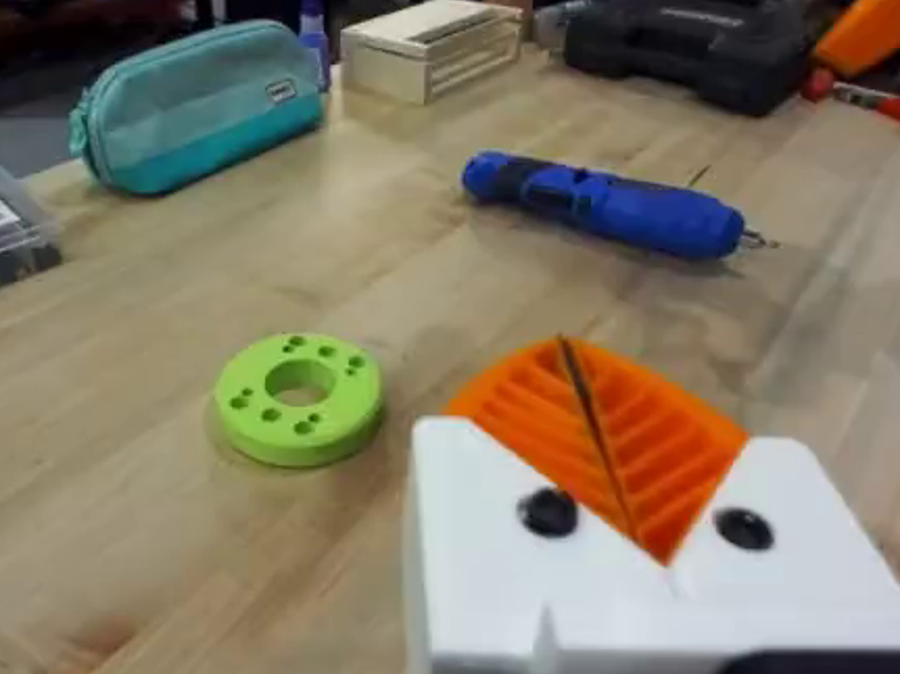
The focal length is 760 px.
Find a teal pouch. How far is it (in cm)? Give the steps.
Location: (193, 103)
Edge pixels: (169, 42), (224, 168)
Size in pixels = sqrt((224 - 169)^2 + (168 - 42)^2) = 137 px
Physical size: about 10.6 cm
Depth = focal length * physical size / size in pixels = 760 * 10.6 / 137 = 58.8 cm
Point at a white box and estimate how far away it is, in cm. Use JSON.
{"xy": [431, 42], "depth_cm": 76.1}
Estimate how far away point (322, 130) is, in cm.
72.1
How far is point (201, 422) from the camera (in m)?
0.41
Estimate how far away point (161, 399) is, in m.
0.42
